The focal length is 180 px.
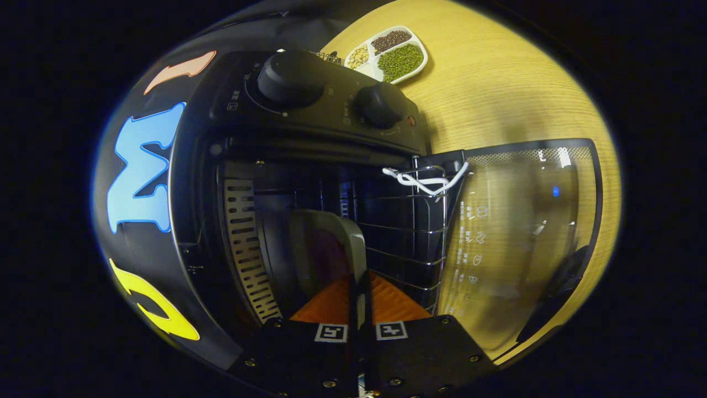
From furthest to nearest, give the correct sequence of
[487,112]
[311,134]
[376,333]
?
[487,112], [311,134], [376,333]

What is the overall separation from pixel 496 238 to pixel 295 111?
17.4 centimetres

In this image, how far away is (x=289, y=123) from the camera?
7.0 centimetres

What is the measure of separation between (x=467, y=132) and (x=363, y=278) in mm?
167

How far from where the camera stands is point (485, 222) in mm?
119

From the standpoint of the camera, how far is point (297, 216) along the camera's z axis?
199mm

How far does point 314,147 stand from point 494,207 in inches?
5.61

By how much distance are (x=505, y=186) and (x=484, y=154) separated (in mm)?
34

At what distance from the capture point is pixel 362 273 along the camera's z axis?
132 millimetres

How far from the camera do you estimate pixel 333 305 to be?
0.091m

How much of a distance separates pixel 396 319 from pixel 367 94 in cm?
14.6

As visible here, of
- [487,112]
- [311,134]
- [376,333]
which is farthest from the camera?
[487,112]

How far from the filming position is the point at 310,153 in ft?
0.284

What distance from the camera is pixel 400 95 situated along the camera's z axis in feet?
0.327

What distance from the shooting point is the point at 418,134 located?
0.435 ft

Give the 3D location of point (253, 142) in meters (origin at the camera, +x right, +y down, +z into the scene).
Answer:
(-0.046, -0.031, 0.067)

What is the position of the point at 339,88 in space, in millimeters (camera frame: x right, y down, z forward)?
(-9, -78, 86)

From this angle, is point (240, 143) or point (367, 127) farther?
point (367, 127)

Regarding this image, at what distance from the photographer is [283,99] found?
0.205 feet

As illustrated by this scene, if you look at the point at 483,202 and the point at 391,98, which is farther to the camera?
the point at 483,202

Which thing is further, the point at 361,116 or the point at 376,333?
the point at 361,116

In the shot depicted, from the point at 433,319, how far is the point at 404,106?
0.468 ft

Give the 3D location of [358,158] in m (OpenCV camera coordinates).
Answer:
(0.002, -0.030, 0.104)
